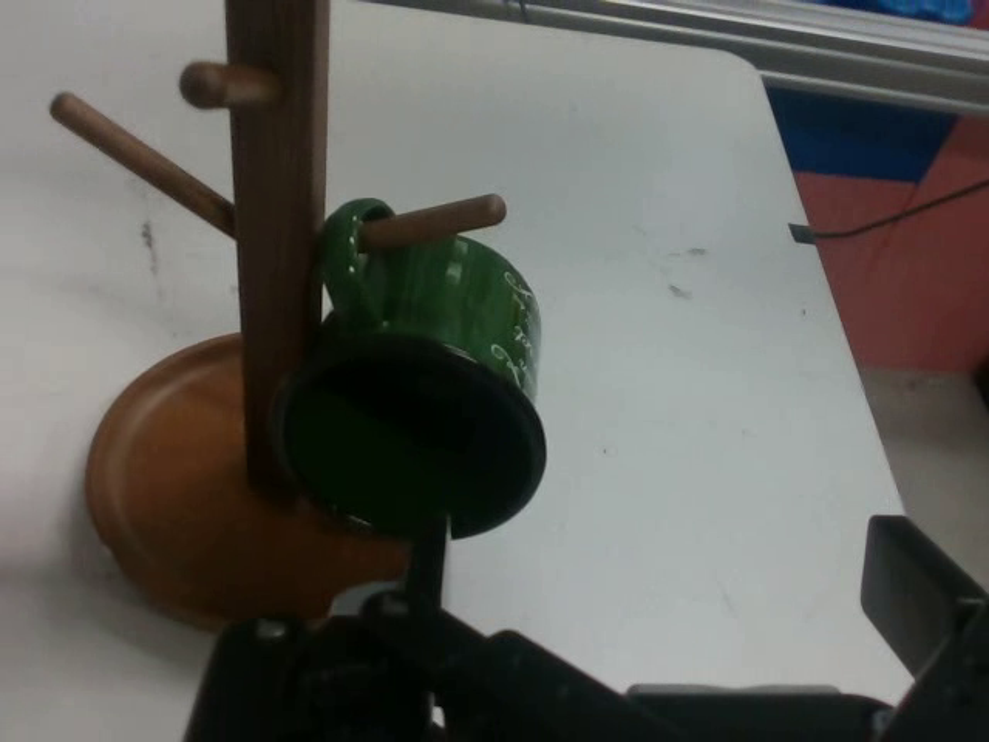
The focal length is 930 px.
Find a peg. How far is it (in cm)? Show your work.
Location: (439, 220)
Endpoints: (360, 240), (505, 207)
Span in the image = sqrt((505 - 360)^2 + (240 - 207)^2) = 149 px
Actual span: about 4.8 cm
Depth = focal length * actual span / span in the image = 930 * 4.8 / 149 = 30.0 cm
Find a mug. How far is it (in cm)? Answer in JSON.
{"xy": [427, 418], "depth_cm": 33.7}
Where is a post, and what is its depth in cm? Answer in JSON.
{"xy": [278, 234], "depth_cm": 27.5}
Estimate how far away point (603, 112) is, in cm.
63.2
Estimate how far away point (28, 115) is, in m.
0.540
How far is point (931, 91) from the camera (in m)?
0.921
